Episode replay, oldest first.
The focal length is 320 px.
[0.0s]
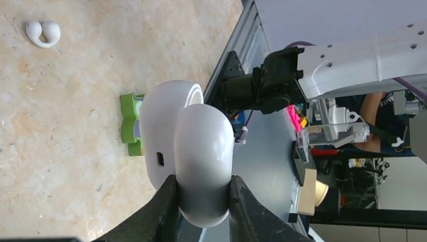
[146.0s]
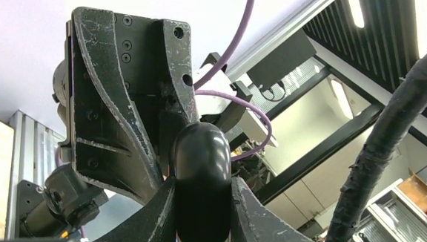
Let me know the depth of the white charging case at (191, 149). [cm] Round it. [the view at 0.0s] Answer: About 12 cm.
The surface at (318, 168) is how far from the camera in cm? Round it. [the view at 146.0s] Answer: About 439 cm.
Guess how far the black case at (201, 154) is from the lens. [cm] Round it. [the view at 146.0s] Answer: About 13 cm.
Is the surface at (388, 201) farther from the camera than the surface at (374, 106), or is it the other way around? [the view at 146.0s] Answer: The surface at (374, 106).
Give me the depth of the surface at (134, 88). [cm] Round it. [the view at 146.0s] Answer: About 20 cm.
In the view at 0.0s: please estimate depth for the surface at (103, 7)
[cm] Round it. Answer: About 35 cm.
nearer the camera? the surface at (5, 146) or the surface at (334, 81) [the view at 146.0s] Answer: The surface at (5, 146).
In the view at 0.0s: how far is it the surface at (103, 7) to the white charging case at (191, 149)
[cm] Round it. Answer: About 29 cm.
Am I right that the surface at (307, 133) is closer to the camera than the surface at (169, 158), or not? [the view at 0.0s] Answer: No.
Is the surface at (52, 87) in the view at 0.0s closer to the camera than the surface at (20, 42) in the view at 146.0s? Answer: Yes.
